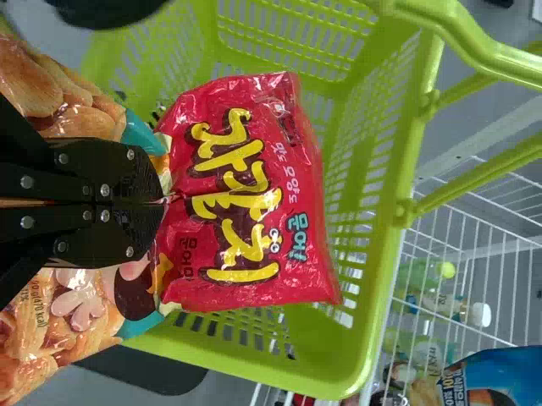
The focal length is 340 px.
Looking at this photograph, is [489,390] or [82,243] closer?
[82,243]

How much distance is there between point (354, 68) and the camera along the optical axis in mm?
499

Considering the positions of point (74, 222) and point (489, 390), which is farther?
point (489, 390)

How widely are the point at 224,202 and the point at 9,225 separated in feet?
0.380

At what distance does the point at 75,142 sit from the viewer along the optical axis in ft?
0.385

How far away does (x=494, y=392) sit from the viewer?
13.26 inches

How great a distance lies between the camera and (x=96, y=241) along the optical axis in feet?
0.420

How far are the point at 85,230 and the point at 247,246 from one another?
9.5 cm

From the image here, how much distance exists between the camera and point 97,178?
128 millimetres

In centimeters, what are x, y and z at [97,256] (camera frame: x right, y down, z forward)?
(-6.9, 2.2, 13.0)

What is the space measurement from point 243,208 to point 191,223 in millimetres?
32

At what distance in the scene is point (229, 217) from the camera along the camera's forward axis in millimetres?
198

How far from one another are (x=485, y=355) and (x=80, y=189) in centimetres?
44.7

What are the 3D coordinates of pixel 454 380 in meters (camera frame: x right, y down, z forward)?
(0.206, 0.207, 0.380)

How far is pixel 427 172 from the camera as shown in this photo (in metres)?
0.479

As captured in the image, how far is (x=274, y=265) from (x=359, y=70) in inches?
15.39

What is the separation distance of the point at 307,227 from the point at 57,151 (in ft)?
0.470

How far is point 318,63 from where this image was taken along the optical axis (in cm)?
51.6

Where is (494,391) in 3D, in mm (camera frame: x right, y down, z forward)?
(224, 195, 337)

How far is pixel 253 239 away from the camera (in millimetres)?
200
